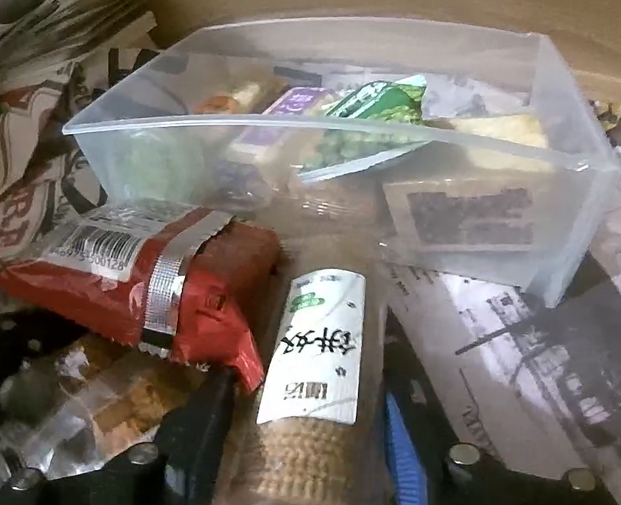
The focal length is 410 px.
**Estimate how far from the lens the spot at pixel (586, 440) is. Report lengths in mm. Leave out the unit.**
112

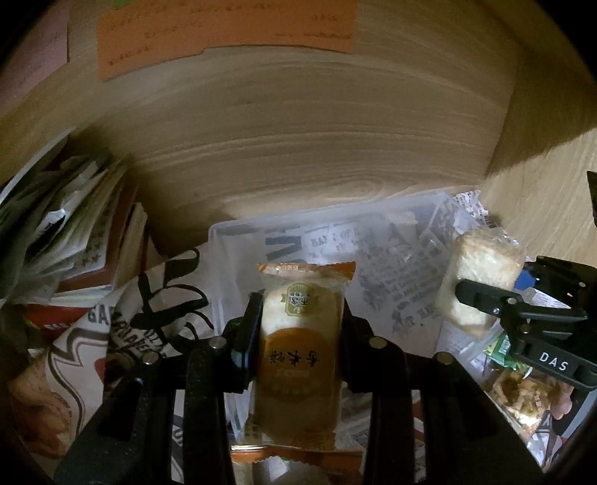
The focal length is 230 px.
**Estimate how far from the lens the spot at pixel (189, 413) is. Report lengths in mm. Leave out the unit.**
44

